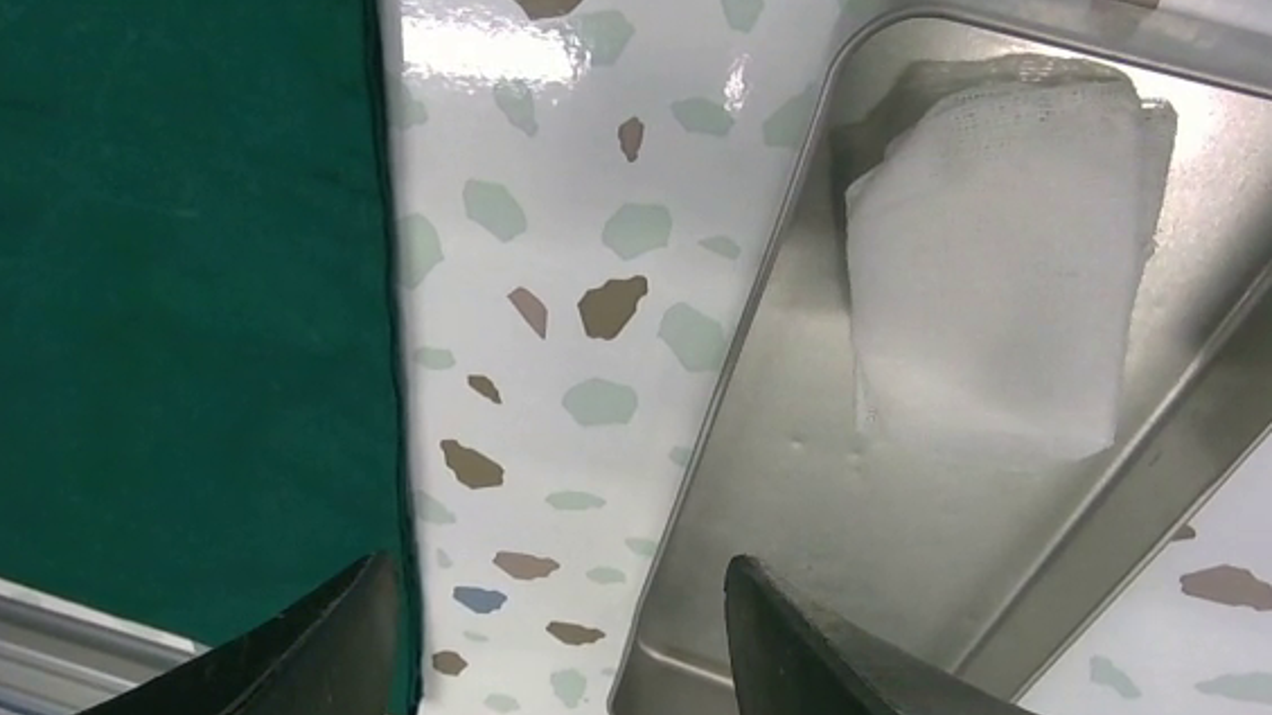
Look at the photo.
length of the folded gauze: 0.074m
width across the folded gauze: 0.052m
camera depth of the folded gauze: 0.157m
